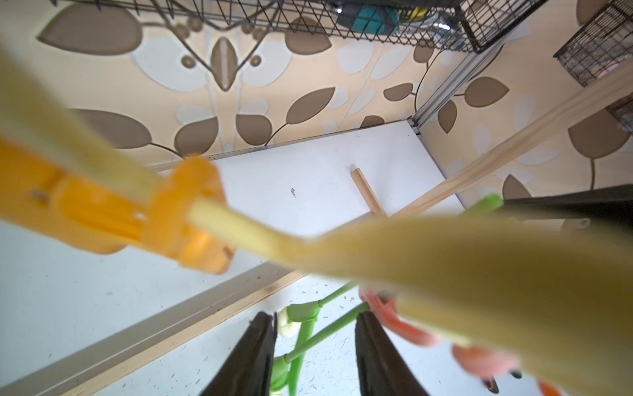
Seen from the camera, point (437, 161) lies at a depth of 72.0 cm.
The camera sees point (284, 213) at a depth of 43.0 cm.
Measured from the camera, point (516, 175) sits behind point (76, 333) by 28.4 cm.
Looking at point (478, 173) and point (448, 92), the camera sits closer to point (478, 173).
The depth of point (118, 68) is 25.7 cm.
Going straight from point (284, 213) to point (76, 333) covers 31.4 cm.
